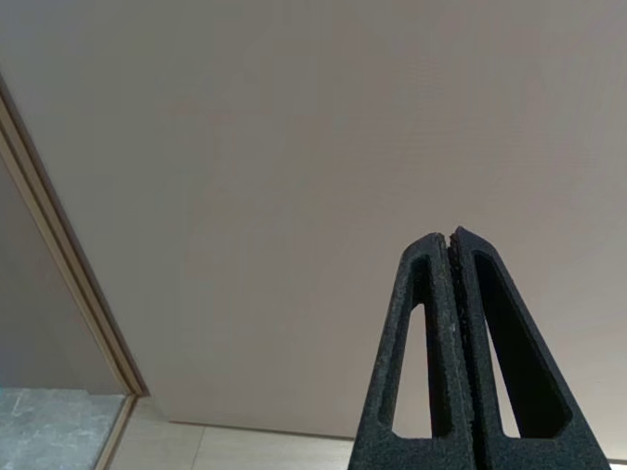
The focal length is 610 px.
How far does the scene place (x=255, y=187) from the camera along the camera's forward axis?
2.213 feet

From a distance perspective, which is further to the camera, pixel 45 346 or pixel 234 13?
pixel 45 346

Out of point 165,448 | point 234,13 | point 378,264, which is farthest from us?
point 165,448

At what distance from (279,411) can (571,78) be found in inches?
25.03

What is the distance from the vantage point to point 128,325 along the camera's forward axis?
0.868m

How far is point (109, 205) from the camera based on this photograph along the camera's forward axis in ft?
2.427

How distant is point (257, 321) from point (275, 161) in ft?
0.817

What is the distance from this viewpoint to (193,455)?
36.98 inches

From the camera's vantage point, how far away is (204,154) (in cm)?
66.5

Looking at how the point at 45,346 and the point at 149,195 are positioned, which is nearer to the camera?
the point at 149,195

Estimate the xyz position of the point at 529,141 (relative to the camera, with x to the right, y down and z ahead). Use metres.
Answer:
(0.208, -0.091, 0.569)

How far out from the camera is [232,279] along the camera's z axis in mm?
767

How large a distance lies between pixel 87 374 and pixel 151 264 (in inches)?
13.20

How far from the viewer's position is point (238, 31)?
0.576 m

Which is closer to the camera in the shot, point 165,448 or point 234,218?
point 234,218

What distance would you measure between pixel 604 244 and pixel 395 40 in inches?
12.14

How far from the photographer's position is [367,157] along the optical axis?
622 millimetres

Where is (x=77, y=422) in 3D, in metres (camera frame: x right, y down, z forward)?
(-0.376, 0.303, 1.000)

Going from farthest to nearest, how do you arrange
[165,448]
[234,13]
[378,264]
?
[165,448] → [378,264] → [234,13]

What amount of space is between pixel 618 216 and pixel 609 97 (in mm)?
133

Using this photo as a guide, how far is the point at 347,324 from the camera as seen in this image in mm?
773

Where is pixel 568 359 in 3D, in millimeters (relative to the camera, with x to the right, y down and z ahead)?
(323, 157, 725)

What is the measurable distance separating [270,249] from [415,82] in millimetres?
270
